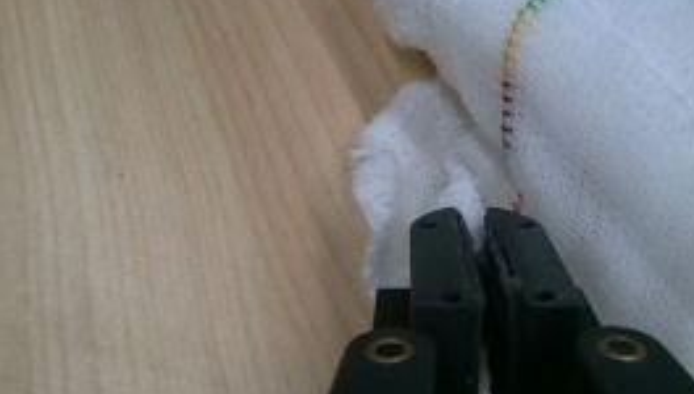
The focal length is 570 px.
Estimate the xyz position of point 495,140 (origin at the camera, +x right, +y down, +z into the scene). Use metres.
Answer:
(0.025, -0.009, 0.094)

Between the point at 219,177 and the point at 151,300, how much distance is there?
30mm

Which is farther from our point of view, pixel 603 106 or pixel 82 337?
pixel 82 337

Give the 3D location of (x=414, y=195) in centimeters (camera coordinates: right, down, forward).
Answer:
(1.3, 0.0, 10.9)

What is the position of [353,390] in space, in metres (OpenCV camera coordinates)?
(0.001, 0.020, 0.060)

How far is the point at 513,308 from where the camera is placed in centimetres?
7.1

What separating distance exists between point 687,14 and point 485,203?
45 mm

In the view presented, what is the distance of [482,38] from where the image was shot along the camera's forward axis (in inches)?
3.55

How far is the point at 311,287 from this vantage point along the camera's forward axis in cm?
11.9

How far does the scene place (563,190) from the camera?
87mm

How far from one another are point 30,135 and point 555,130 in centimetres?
11.1

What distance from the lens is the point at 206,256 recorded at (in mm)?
122

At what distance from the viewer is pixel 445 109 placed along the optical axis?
11.2 cm

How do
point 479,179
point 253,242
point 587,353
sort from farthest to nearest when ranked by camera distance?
point 253,242 > point 479,179 > point 587,353

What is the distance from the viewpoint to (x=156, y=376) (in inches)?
4.37

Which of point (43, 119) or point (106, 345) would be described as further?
point (43, 119)

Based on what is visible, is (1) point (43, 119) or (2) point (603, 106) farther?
(1) point (43, 119)

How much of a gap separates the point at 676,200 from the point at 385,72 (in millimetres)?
83

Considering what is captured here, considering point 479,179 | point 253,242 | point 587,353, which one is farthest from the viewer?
point 253,242

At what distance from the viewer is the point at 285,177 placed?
13.0 centimetres

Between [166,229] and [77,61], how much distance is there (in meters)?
0.05

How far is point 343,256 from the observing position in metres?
0.12
